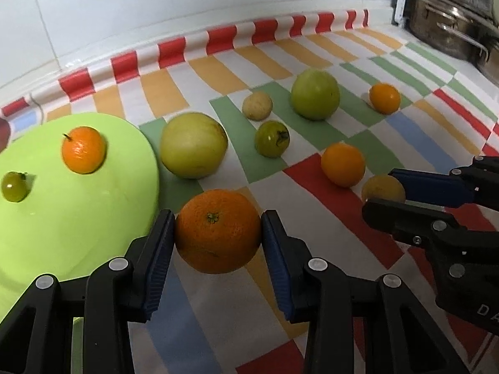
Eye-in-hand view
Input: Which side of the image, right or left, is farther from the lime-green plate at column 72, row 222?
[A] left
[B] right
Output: B
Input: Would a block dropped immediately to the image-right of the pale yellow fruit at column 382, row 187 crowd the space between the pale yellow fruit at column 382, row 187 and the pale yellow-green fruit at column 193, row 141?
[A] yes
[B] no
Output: B
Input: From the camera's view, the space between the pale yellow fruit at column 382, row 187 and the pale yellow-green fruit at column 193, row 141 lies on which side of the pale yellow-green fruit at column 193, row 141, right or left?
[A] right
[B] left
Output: A
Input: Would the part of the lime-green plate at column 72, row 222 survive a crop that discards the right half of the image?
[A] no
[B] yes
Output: B
